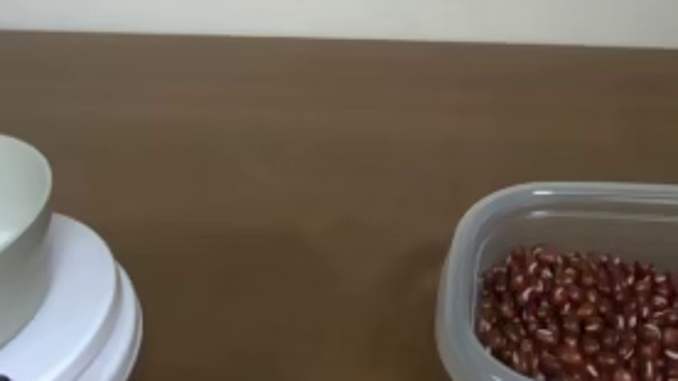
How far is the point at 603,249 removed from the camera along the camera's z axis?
307 millimetres

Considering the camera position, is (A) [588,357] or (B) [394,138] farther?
(B) [394,138]

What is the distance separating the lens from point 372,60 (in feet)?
1.958

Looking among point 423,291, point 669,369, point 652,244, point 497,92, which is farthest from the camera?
point 497,92

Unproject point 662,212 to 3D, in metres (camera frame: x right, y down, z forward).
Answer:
(0.125, 0.009, 0.299)

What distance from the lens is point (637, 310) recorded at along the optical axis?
27.9 centimetres

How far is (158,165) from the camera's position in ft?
1.610

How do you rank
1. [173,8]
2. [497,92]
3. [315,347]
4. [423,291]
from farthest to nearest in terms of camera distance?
[173,8]
[497,92]
[423,291]
[315,347]

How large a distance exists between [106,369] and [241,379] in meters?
0.054

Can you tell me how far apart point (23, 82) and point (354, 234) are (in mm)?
317

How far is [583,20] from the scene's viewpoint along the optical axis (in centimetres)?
59.0

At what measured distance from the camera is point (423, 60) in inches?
23.29

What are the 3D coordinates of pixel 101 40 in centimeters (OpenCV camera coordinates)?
(-19.1, -12.3, 66.4)

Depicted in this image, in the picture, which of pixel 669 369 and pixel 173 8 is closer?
pixel 669 369

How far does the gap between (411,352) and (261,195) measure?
0.148m

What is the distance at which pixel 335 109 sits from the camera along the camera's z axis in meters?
0.535

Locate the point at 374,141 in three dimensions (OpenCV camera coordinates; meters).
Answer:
(0.023, -0.031, 0.497)

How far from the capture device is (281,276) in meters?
0.394

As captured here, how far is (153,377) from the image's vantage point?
345mm

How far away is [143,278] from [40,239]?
0.097 m

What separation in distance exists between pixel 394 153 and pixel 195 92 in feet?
0.543

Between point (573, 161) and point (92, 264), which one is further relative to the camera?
point (573, 161)

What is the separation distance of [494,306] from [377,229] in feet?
0.468
